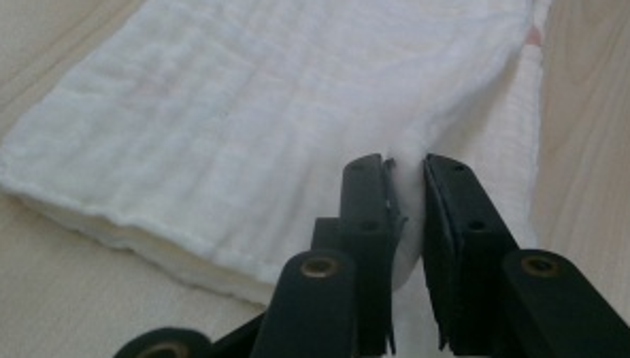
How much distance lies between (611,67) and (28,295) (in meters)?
0.22

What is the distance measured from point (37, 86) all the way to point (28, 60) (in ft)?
0.03

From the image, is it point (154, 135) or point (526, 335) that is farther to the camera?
point (154, 135)

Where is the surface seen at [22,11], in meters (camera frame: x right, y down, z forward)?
(-0.093, -0.053, 0.154)

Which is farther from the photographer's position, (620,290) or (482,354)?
(620,290)

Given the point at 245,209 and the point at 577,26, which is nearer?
the point at 245,209

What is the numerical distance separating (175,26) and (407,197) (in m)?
0.09

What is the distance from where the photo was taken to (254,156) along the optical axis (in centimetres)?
12.3

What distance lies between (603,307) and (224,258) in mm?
73

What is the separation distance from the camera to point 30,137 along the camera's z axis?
0.391ft

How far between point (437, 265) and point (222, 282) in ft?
0.16

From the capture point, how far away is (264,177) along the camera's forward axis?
0.12m

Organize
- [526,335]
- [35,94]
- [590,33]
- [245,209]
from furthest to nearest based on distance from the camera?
[590,33], [35,94], [245,209], [526,335]

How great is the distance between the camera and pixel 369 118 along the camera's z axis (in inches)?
5.67

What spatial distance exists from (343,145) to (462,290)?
0.227 feet

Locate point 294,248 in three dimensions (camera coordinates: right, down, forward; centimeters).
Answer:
(-0.4, 1.6, 10.8)

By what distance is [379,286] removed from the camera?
0.07 m

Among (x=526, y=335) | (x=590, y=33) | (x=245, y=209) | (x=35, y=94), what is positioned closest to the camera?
(x=526, y=335)

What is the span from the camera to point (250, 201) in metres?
0.11

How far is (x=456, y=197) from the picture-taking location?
0.277 ft

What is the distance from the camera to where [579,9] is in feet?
0.67

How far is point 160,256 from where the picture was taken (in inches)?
4.85

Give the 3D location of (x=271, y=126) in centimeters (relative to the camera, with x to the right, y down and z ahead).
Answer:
(-1.2, -1.5, 13.4)
